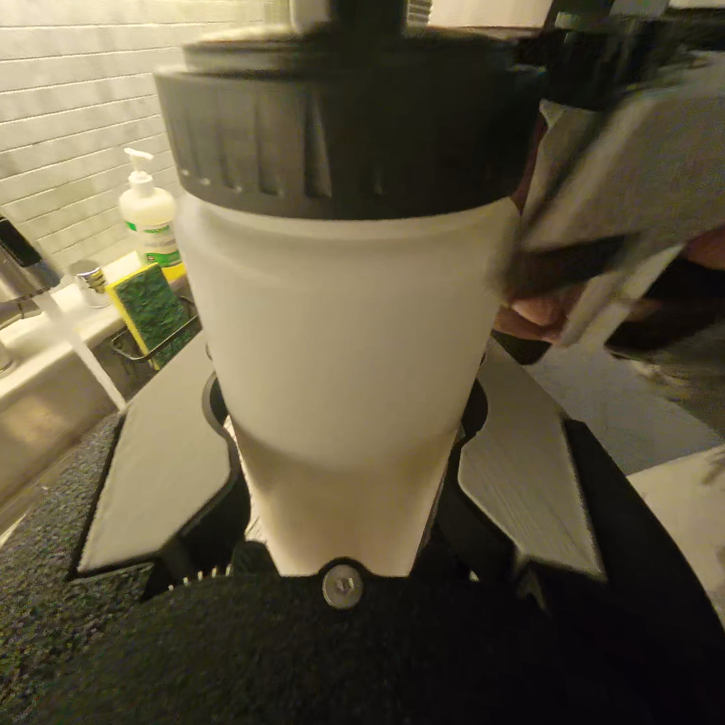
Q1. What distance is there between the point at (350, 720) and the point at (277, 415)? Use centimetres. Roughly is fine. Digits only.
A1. 5

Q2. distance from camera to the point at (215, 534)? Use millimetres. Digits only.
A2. 66

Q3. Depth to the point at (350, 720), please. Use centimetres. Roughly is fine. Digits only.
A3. 4

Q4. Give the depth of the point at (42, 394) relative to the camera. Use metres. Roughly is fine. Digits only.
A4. 0.46

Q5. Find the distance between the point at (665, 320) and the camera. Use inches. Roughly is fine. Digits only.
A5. 5

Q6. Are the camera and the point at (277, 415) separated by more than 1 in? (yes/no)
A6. yes

